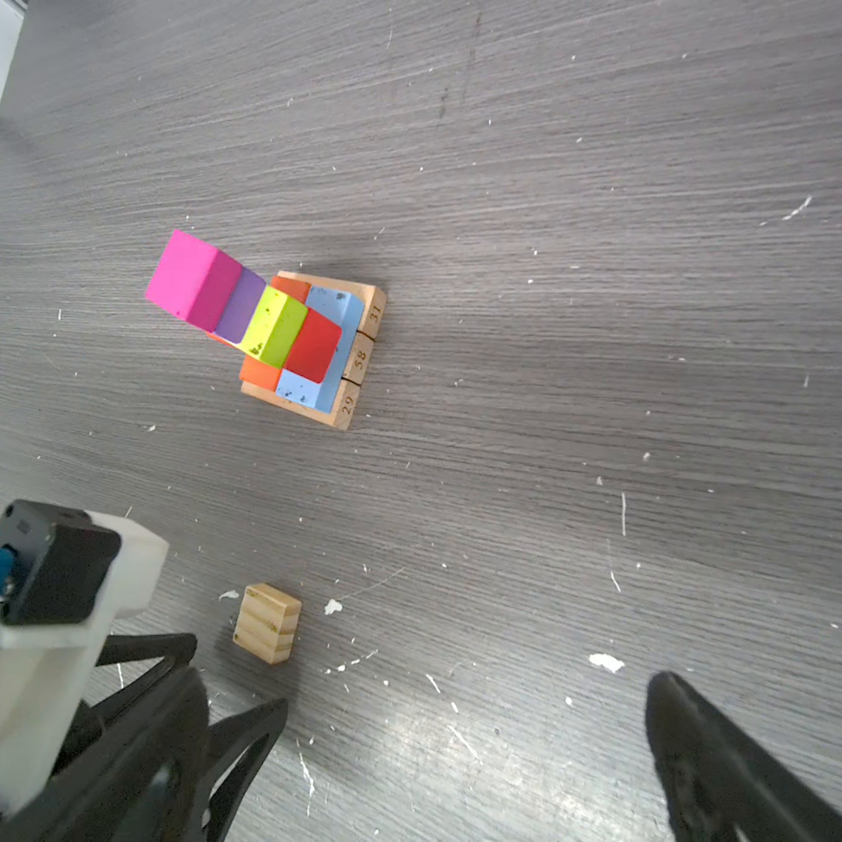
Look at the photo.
Question: Distance of the magenta cube at <194, 282> from the lens?
a) 35.1 centimeters
b) 18.7 centimeters
c) 10.0 centimeters
d) 65.8 centimeters
Answer: b

Question: Measure the width of the magenta cube at <194, 282> from the image.
a) 3.2 centimeters
b) 1.4 centimeters
c) 2.1 centimeters
Answer: a

Question: Could you tell me the width of the tan cube at <269, 609>?
a) 6.4 centimeters
b) 3.3 centimeters
Answer: b

Question: Which is farther from the spot the photo was taken from, the lime-green block or the tan cube at <269, 609>?
a) the lime-green block
b) the tan cube
Answer: b

